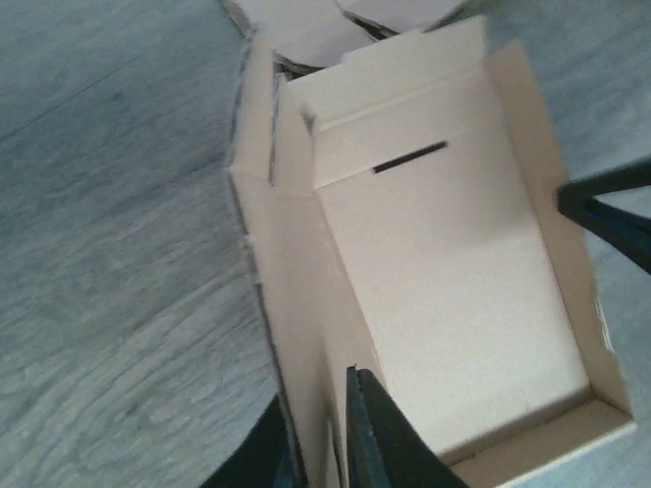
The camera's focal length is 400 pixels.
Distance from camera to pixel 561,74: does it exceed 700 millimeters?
no
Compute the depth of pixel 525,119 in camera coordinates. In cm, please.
24.0
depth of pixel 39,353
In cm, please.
22.7
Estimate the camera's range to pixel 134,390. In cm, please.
23.4
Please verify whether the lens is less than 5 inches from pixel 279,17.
no
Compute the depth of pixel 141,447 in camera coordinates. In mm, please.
232
